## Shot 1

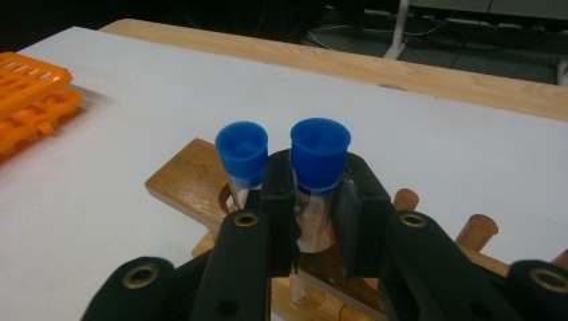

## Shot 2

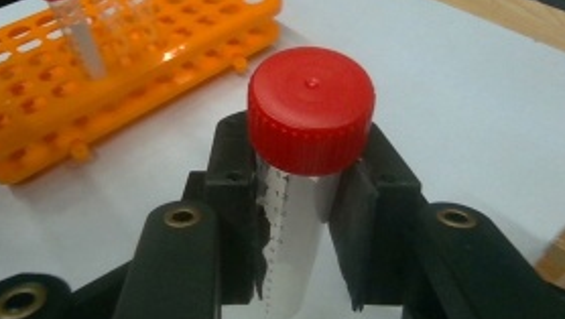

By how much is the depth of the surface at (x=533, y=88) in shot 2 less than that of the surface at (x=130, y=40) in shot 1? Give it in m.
0.114

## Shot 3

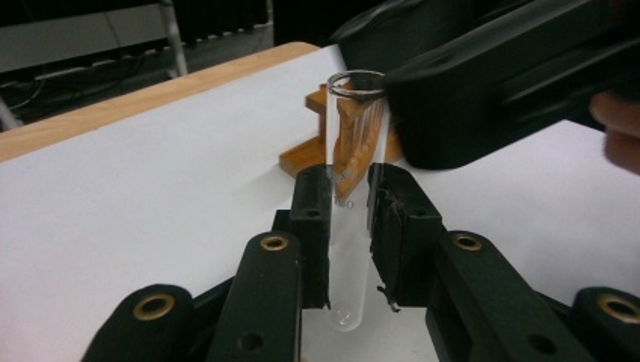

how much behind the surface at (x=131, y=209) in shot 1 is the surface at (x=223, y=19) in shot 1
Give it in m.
1.222

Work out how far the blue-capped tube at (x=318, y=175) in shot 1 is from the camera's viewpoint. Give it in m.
0.069

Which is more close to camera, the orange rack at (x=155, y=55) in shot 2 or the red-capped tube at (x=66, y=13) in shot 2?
red-capped tube

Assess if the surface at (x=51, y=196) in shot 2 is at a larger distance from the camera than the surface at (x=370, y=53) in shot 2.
no

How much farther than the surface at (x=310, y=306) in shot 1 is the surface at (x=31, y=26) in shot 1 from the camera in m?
0.783

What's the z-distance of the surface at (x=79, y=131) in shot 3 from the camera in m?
0.365

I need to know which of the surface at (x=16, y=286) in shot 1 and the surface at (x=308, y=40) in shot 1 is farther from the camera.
surface at (x=308, y=40) in shot 1

